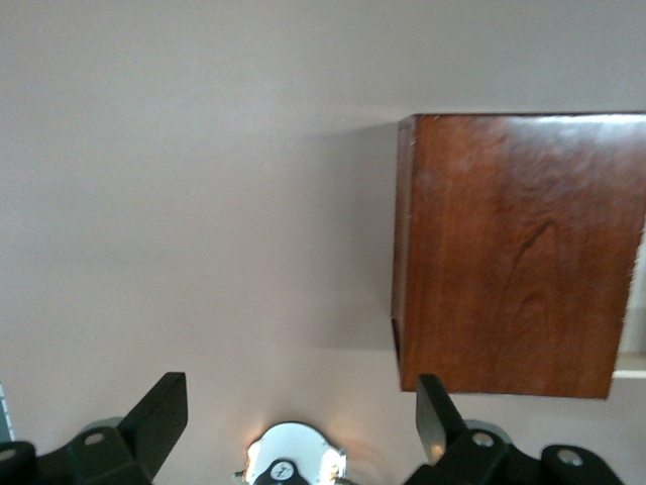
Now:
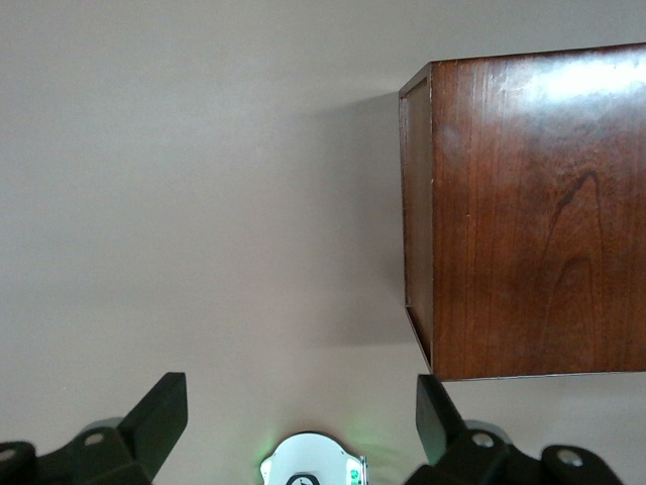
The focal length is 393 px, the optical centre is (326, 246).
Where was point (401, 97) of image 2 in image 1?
[400, 128]
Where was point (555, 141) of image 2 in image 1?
[522, 192]
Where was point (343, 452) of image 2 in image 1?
[324, 443]
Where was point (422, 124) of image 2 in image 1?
[408, 163]
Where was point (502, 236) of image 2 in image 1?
[469, 270]
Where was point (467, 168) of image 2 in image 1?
[442, 208]
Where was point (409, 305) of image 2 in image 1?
[394, 317]
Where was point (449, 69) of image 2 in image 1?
[430, 122]
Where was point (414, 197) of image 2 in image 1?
[401, 223]
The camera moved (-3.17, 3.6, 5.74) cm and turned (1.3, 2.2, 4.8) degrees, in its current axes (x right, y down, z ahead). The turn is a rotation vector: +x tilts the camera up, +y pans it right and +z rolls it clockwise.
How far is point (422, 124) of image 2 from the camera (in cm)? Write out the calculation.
Match in image 1: (408, 163)
Lens distortion: small
With the camera's turn undone = (408, 163) rotated by (-1.3, -2.2, -4.8) degrees = (385, 167)
Shift in y = 167 − 124 = 43 px
Pixels from centre = 167 − 246 = -79 px
Depth = (focal length × move down − pixels from centre × move ahead) ÷ shift = (393 × 3.6 − (-79) × 5.74) ÷ 43 = (1414.8 − (-453.46)) ÷ 43 = 1868.26 ÷ 43 = 43.4 cm
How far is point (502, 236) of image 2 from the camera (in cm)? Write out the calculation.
Match in image 1: (469, 270)
Lens distortion: small
With the camera's turn undone = (469, 270) rotated by (-1.3, -2.2, -4.8) degrees = (454, 267)
Shift in x = 454 − 502 = -48 px
Pixels from centre = 454 − 326 = 128 px
Depth = (focal length × move right − pixels from centre × move ahead) ÷ shift = (393 × (-3.17) − 128 × 5.74) ÷ (-48) = (-1245.81 − 734.72) ÷ (-48) = -1980.53 ÷ (-48) = 41.3 cm
